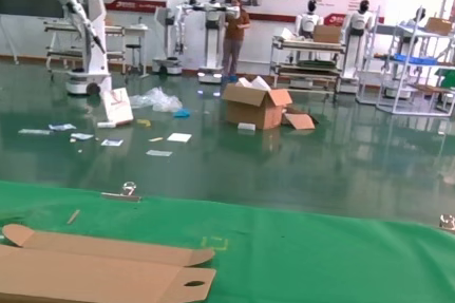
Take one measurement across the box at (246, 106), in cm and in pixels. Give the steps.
Physical size ≈ 56.4 cm
Opposite edges: (226, 105), (282, 110)
Size in the image = √((282 − 226)² + (110 − 105)²) = 56 px
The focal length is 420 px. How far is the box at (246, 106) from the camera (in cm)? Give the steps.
Distance from the camera = focal length × physical size / size in the image = 420 × 56.4 / 56 = 423.0 cm
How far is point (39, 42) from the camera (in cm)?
563.3
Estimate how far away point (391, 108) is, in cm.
494.4
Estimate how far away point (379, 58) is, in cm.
513.8
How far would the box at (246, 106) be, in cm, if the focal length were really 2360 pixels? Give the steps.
Distance from the camera = focal length × physical size / size in the image = 2360 × 56.4 / 56 = 2376.9 cm
